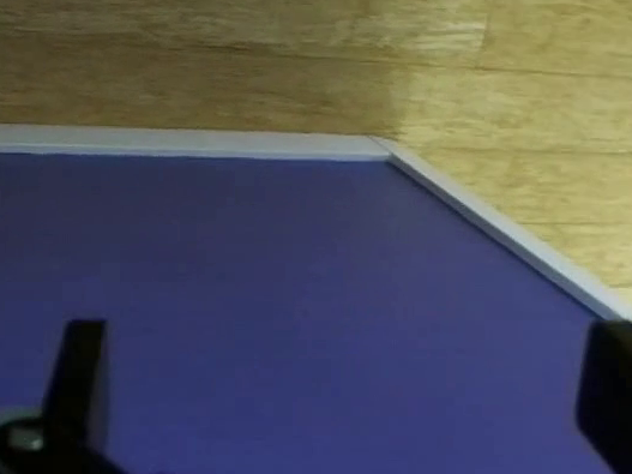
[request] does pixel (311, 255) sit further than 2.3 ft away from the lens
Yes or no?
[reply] yes
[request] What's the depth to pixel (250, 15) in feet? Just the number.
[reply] 4.3
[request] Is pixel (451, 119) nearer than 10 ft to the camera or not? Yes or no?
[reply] yes
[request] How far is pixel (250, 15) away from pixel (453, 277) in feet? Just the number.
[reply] 1.7
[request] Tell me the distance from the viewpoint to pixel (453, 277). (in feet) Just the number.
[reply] 3.4
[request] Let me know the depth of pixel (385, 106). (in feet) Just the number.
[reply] 4.8
